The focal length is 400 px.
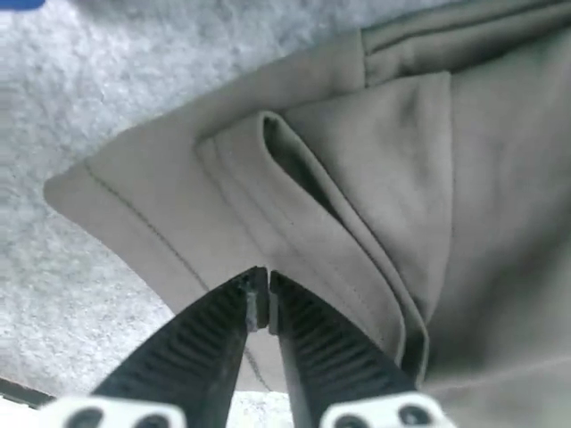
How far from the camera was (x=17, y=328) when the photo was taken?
0.187 metres

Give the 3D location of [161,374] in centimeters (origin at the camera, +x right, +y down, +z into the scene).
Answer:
(-2.8, 3.3, 8.4)

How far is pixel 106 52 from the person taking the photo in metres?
0.110

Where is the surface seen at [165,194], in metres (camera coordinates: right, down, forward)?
(-0.041, -0.006, 0.127)

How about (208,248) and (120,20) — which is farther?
(208,248)

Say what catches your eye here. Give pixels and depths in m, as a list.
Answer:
- olive shirt [402, 177]: 0.111 m

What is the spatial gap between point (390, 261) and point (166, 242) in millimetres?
75

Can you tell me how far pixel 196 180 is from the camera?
12.3cm

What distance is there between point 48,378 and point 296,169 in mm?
187

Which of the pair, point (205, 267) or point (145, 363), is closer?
point (145, 363)

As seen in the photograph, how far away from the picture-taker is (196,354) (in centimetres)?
9.1

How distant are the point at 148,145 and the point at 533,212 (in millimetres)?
116

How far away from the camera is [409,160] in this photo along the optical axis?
10.8 cm

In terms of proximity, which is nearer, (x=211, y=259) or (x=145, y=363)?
(x=145, y=363)

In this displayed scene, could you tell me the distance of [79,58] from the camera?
11.2 cm

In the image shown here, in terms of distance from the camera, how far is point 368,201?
0.115 m

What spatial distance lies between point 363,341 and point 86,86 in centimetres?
10.4

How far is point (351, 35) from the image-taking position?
0.099 meters
